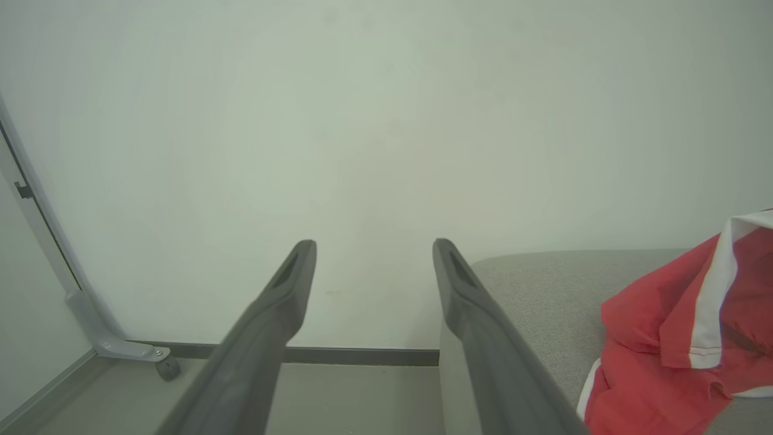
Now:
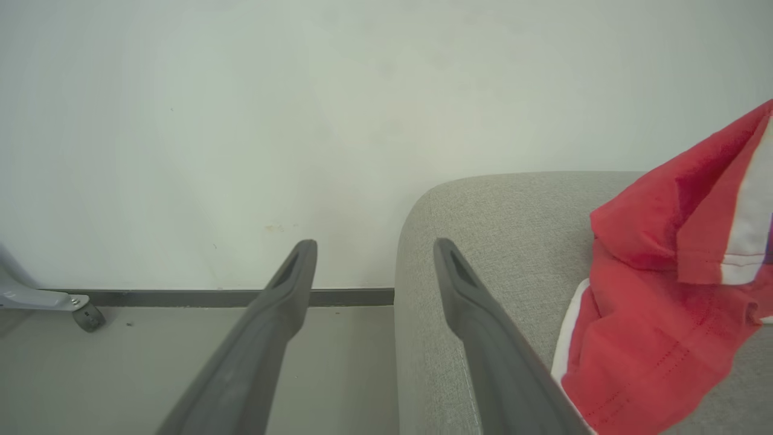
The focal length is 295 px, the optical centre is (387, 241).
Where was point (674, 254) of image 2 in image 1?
[658, 344]
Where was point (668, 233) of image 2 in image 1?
[653, 328]
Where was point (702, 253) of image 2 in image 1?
[676, 345]
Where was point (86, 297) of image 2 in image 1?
[167, 349]
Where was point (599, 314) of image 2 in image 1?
[608, 386]
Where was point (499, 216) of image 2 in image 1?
[530, 298]
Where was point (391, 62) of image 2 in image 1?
[436, 169]
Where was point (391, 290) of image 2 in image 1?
[436, 351]
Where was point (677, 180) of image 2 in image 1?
[658, 288]
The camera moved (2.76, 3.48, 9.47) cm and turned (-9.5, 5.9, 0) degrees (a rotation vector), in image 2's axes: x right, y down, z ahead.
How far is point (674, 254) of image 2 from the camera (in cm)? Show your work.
Same point in image 1: (658, 344)
Lens distortion: too large to triangulate
Estimated depth ≈ 16.3 cm
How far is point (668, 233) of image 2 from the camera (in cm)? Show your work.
Same point in image 1: (653, 328)
Lens distortion: too large to triangulate
Estimated depth ≈ 16.7 cm
